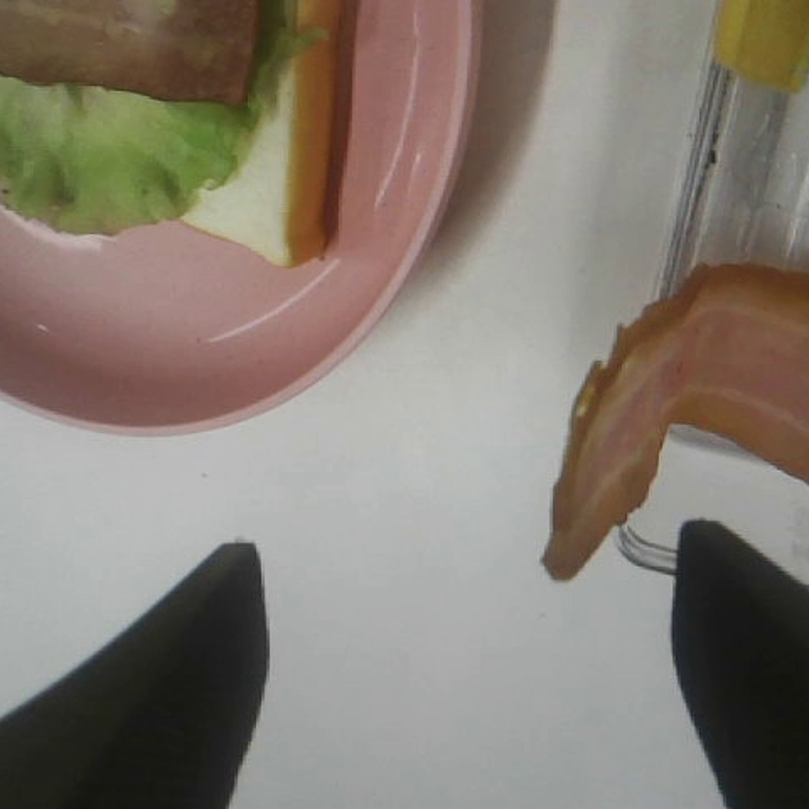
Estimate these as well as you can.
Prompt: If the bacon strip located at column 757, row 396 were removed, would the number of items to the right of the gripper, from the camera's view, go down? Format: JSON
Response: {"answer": "yes"}

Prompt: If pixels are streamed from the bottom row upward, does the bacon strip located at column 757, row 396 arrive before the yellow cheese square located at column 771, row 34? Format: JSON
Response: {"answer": "yes"}

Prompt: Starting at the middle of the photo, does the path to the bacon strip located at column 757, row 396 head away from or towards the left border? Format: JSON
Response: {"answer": "away from"}

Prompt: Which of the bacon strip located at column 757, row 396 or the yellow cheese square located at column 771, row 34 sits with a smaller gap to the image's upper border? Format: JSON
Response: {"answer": "the yellow cheese square"}

